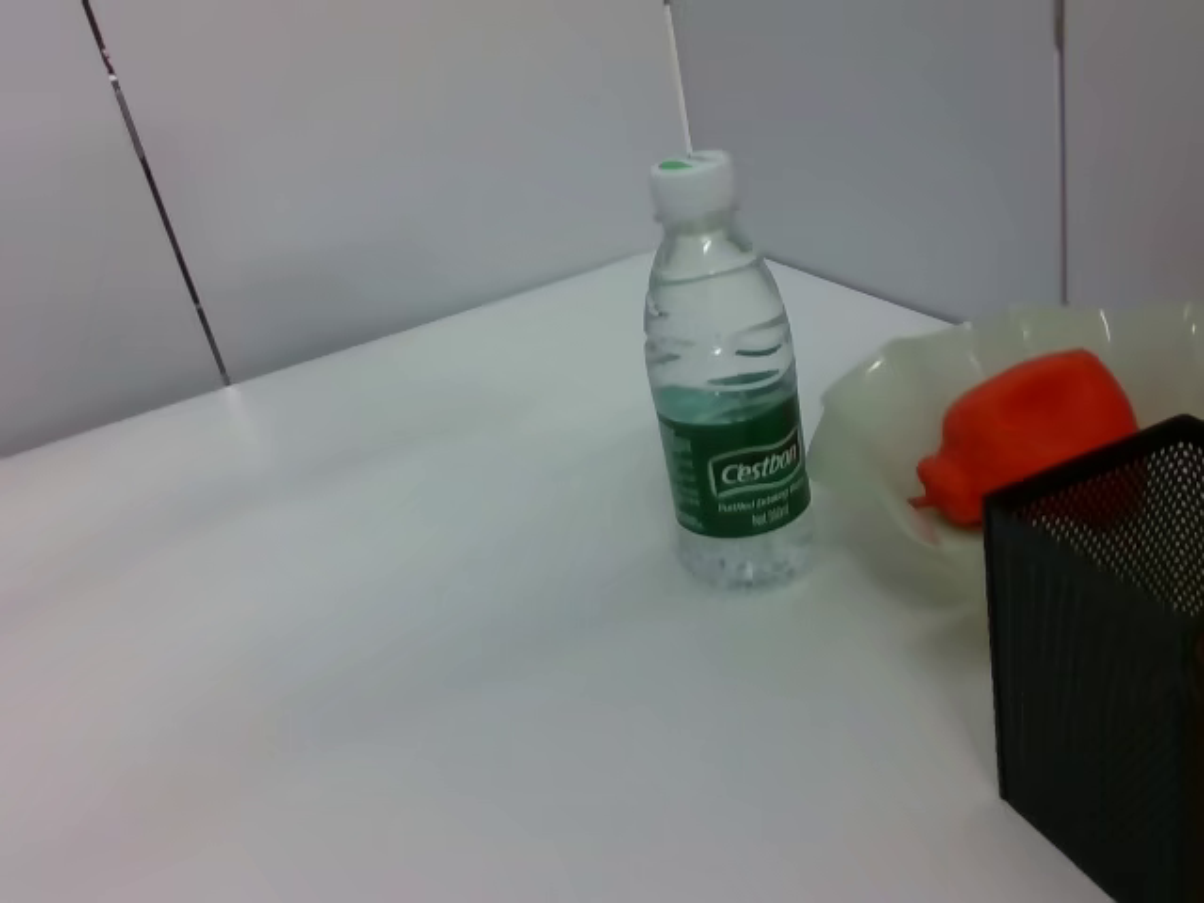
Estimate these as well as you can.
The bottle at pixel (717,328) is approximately 59 mm in width.
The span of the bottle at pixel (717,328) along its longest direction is 180 mm.
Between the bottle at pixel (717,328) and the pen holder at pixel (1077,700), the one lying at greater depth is the bottle.
